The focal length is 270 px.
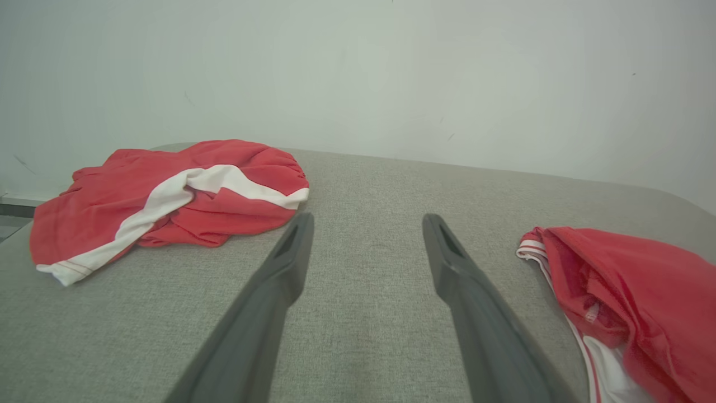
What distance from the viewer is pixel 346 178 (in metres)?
0.367

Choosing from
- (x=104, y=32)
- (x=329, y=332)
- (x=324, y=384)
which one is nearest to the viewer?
(x=324, y=384)

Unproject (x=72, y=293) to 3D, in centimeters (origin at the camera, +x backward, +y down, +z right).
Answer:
(-19.6, 6.1, -21.6)

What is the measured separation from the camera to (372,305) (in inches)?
8.27

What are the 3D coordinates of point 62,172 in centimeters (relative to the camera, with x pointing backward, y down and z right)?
(-63.7, -10.0, -72.9)

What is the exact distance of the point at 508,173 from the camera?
18.33 inches

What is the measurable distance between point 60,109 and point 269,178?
2.136 ft

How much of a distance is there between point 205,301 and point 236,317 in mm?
162

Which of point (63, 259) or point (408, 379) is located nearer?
point (408, 379)

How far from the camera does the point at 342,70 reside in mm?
549

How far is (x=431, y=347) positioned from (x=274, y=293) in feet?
0.505

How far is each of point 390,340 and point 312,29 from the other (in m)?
0.555

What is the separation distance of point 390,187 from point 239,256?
20.2 centimetres

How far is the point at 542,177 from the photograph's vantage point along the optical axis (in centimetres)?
47.4

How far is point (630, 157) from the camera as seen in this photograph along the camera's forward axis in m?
0.667

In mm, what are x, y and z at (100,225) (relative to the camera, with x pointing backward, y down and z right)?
(-239, 11, -233)

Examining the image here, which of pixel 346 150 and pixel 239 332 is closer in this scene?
pixel 239 332

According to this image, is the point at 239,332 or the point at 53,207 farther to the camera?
the point at 53,207

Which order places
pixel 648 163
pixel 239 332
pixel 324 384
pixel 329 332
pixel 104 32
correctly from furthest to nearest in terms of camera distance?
pixel 648 163, pixel 104 32, pixel 329 332, pixel 324 384, pixel 239 332

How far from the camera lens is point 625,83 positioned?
22.55 inches

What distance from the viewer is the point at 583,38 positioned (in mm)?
527

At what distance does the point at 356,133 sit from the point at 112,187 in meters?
0.453

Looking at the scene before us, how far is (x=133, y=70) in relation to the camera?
530 millimetres
